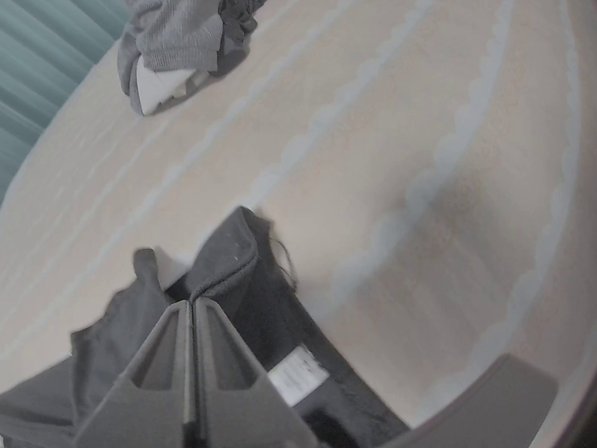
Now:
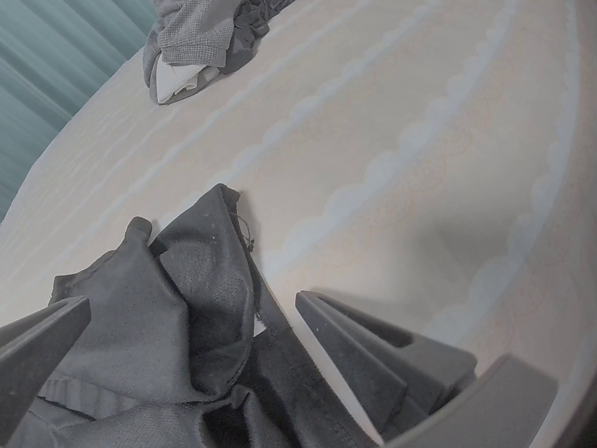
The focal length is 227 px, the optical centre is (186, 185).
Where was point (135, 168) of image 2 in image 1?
[130, 193]
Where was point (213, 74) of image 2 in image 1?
[202, 78]
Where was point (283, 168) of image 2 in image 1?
[315, 192]
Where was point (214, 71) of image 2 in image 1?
[204, 75]
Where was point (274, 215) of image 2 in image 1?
[315, 250]
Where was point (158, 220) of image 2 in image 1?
[171, 255]
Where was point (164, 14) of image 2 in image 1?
[139, 13]
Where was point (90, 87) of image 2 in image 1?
[58, 95]
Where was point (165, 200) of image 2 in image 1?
[177, 234]
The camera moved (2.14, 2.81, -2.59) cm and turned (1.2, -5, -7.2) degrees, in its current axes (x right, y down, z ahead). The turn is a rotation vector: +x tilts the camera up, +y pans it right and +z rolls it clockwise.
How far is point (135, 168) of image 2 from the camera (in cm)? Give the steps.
Match in image 1: (130, 193)
Lens distortion: small
Corrected for the turn = (130, 193) rotated by (-1.2, 5, 7.2) degrees = (150, 192)
Parallax in y = 192 − 168 = 24 px
Pixels from centre = 192 − 185 = 7 px
Depth = (focal length × move down − pixels from centre × move ahead) / parallax = (227 × 2.81 − 7 × (-2.59)) / 24 = (637.87 − (-18.13)) / 24 = 656 / 24 = 27.3 cm
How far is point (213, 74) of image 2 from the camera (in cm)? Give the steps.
Match in image 1: (202, 78)
Lens distortion: too large to triangulate
Depth by eye ≈ 26.9 cm
